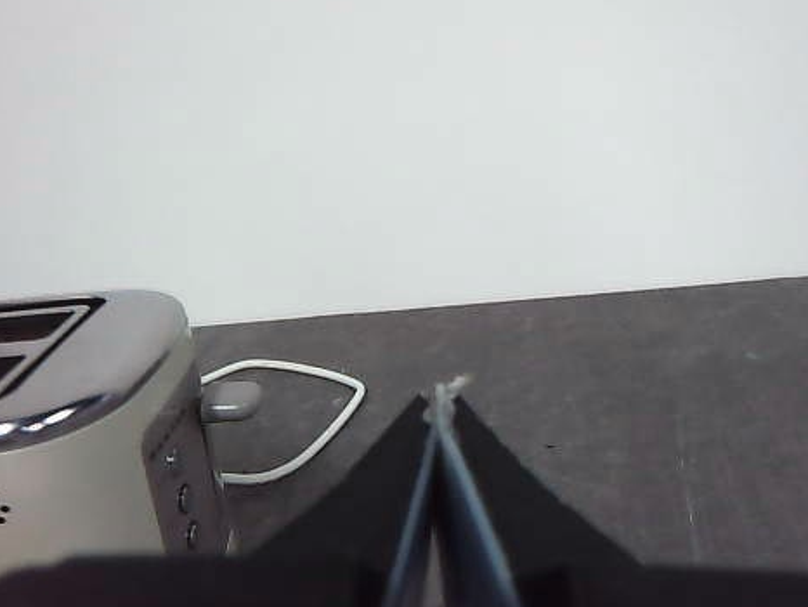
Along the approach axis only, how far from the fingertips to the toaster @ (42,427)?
Roughly 14.5 centimeters ahead of the tips.
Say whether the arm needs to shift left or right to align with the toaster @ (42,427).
Easy: left.
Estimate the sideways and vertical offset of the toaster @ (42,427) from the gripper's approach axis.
Shift 15.8 centimeters to the left and 9.9 centimeters down.
